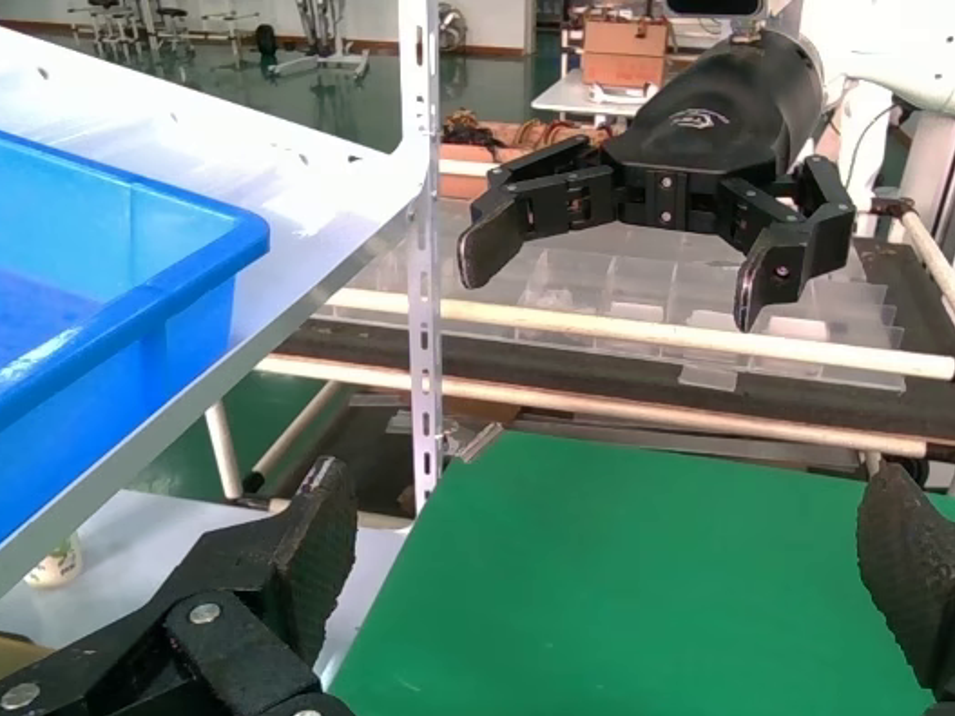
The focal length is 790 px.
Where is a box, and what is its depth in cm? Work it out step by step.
Pixel: (622, 44)
Opposite edges: (584, 54), (665, 54)
Span in the image = 665 - 584 = 81 px
Physical span ≈ 35.8 cm
Depth = focal length * physical span / span in the image = 790 * 35.8 / 81 = 349.2 cm
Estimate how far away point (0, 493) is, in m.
0.26
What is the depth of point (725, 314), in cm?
105.1
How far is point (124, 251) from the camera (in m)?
0.38
